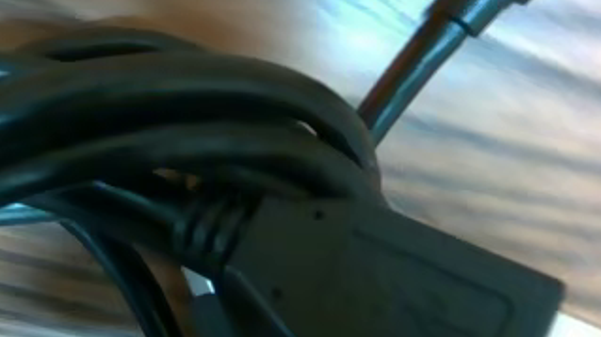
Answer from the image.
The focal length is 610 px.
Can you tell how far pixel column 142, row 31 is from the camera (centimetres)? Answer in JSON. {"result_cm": 8.7}
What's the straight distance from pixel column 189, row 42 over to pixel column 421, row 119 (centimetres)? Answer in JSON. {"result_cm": 3.7}
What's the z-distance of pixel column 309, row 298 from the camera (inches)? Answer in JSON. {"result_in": 2.9}
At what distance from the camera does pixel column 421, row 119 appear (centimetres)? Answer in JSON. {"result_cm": 9.8}
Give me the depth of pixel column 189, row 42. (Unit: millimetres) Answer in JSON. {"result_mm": 89}
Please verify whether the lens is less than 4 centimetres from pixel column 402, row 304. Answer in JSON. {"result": false}
